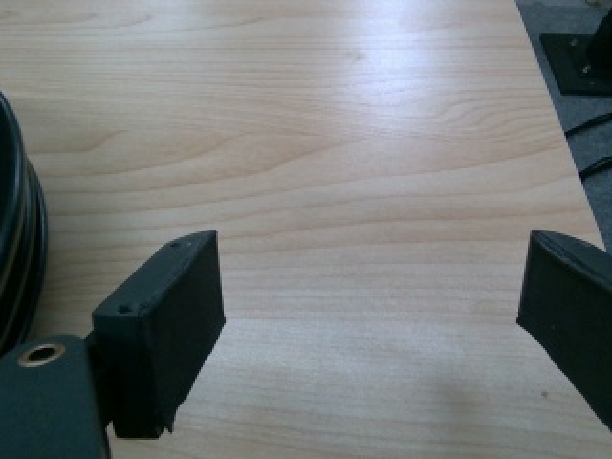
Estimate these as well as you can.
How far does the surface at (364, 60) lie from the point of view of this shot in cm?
21.4cm

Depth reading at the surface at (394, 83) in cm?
20.3cm

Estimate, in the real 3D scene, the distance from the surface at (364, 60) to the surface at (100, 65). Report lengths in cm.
13.7cm

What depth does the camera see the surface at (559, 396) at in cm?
11.8cm

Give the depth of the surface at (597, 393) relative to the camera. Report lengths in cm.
6.8cm

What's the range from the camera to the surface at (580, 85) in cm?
119.4cm

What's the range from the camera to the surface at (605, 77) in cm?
120.6cm

